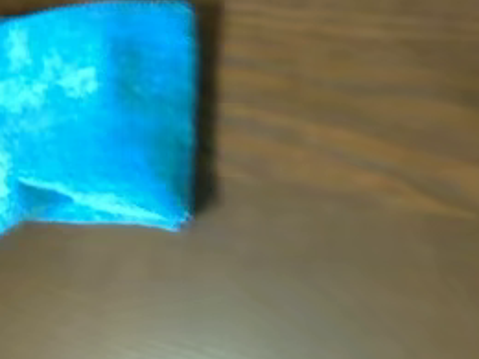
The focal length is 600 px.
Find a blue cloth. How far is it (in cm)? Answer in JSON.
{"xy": [46, 98], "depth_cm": 28.9}
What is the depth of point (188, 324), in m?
0.30
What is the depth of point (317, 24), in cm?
29.6
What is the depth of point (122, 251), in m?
0.32
